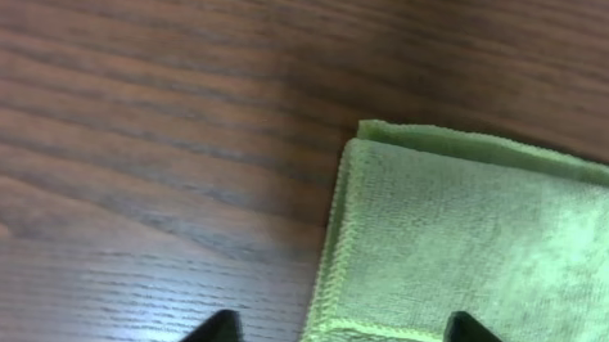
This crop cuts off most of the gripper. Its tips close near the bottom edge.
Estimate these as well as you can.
> Quick one: is the cloth near (586, 253) leftward of the tool tip?
Nope
> Determine the axial distance between the fingertips and the cloth near (586, 253). (Unit: millimeters) Roughly is fine.
81
